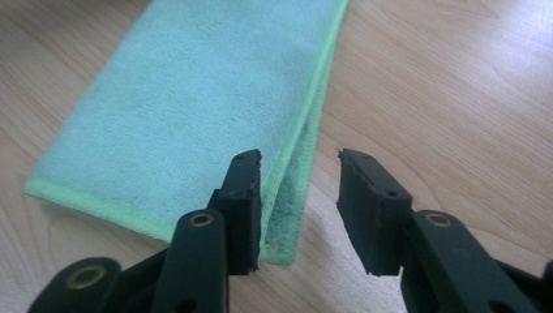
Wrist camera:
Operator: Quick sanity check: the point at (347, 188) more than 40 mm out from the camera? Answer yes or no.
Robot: Yes
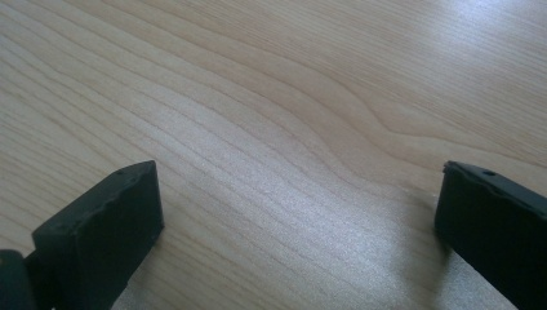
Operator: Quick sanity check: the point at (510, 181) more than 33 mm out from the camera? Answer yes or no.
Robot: Yes
